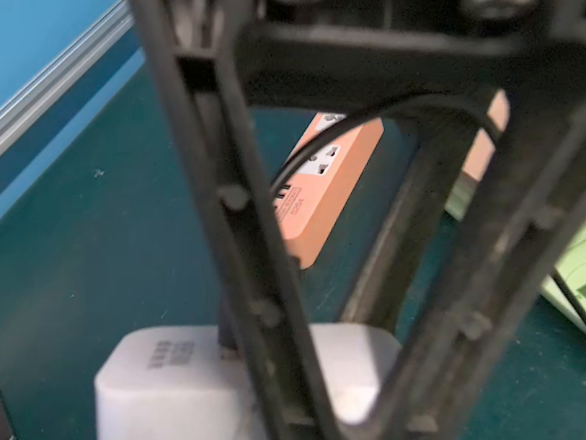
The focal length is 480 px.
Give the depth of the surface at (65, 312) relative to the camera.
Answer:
38.5 centimetres.
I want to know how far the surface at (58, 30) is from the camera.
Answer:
58.7 centimetres.
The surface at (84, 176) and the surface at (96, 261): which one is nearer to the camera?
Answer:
The surface at (96, 261).
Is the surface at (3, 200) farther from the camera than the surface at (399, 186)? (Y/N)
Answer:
Y.
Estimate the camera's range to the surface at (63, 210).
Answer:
48.7 centimetres.
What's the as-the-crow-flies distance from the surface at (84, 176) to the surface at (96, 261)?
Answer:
14.4 centimetres.
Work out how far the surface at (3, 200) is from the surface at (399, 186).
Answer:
55.7 centimetres.
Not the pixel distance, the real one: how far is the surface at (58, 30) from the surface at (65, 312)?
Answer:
37.8 centimetres.
